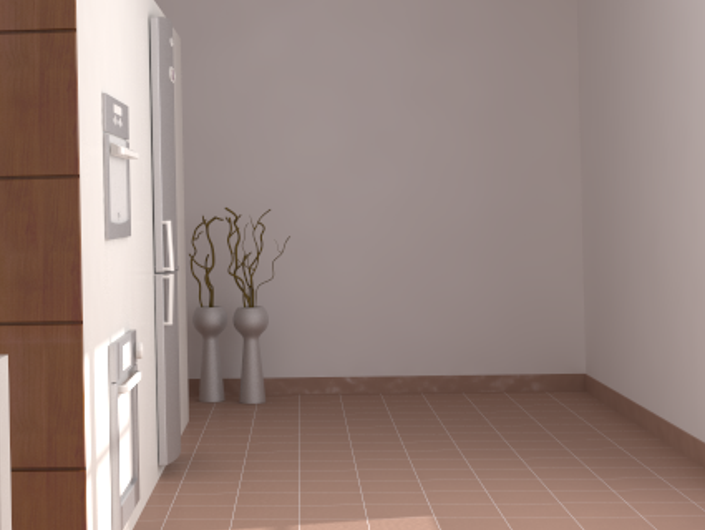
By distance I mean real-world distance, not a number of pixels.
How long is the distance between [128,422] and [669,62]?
3.09 m

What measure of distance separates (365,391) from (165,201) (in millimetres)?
3027

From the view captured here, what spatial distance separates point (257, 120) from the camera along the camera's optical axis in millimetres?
8674

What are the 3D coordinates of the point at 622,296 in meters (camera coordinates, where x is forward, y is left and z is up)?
(7.74, -1.37, -0.16)

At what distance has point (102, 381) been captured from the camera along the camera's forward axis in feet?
14.3

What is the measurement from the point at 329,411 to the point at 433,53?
222cm

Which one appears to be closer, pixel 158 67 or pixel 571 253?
pixel 158 67

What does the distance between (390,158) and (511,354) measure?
1345 millimetres

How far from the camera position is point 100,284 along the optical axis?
4365 millimetres

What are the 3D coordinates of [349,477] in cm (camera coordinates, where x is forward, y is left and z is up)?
(606, 2, -86)

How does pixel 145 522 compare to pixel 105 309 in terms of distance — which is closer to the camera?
pixel 105 309

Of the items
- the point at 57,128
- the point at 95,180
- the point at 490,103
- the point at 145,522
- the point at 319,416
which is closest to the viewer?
the point at 57,128

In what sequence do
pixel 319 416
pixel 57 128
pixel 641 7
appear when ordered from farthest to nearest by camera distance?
pixel 319 416 > pixel 641 7 > pixel 57 128

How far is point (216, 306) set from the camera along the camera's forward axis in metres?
8.51

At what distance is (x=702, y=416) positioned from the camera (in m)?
6.30

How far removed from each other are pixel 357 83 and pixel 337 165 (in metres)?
0.49

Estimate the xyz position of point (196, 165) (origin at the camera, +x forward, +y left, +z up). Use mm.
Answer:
(8673, 925, 590)

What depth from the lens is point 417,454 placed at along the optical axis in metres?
6.61

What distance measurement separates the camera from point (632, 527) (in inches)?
202

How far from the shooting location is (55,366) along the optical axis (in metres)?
3.98

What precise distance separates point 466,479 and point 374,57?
340 cm

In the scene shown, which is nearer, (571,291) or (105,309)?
(105,309)

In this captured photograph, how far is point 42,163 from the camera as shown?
396 centimetres
